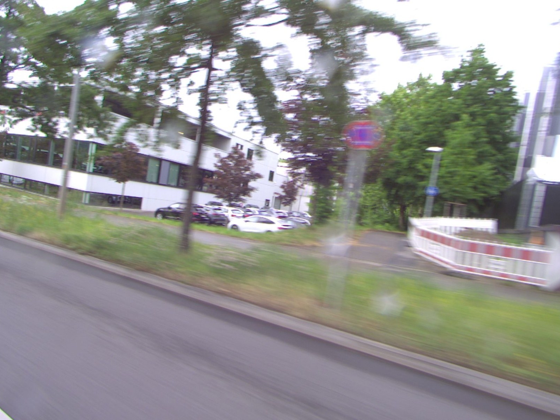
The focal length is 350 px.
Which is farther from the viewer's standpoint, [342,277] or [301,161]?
[301,161]

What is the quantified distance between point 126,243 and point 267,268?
3870 millimetres

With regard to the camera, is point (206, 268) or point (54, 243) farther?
point (54, 243)

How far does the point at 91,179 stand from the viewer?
28.8 meters

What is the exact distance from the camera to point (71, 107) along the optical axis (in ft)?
43.1

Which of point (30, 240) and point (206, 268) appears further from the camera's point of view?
point (30, 240)

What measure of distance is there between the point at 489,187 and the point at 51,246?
69.6 feet

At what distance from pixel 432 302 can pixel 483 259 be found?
7444 mm

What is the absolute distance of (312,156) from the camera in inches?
661

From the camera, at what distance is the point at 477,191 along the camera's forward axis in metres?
19.9

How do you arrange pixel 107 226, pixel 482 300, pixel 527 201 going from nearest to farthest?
pixel 482 300
pixel 107 226
pixel 527 201

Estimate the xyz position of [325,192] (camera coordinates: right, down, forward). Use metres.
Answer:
(2.38, -0.87, 18.33)

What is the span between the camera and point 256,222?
2290 cm

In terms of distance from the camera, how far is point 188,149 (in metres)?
38.0

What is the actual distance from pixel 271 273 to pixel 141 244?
152 inches

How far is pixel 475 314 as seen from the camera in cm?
546

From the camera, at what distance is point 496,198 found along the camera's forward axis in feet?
66.9

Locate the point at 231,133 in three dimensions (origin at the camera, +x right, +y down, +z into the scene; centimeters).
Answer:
(-151, -227, 1075)

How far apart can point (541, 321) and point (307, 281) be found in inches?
139

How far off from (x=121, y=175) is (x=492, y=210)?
2551 centimetres

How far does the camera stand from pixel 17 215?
38.4 ft

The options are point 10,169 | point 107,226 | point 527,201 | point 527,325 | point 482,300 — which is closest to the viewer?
point 527,325

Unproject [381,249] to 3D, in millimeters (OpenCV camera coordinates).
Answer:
(3788, 1440, 12946)
